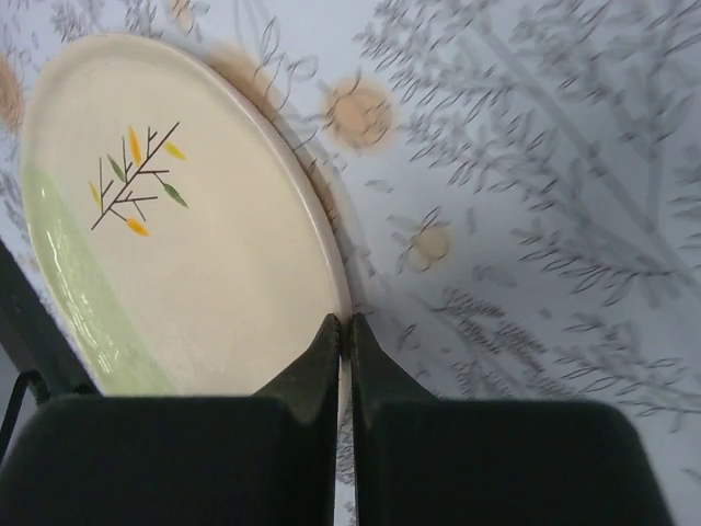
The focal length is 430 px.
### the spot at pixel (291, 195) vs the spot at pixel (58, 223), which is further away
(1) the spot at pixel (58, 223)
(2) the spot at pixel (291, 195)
(1)

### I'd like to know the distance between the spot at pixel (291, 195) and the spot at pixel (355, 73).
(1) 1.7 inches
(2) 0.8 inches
(1)

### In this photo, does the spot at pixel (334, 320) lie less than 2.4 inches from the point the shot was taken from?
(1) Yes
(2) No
(2)

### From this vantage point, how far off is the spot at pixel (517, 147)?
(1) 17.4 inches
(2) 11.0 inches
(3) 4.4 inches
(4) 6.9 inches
(3)

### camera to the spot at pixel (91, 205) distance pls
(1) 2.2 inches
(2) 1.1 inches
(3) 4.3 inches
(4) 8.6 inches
(4)

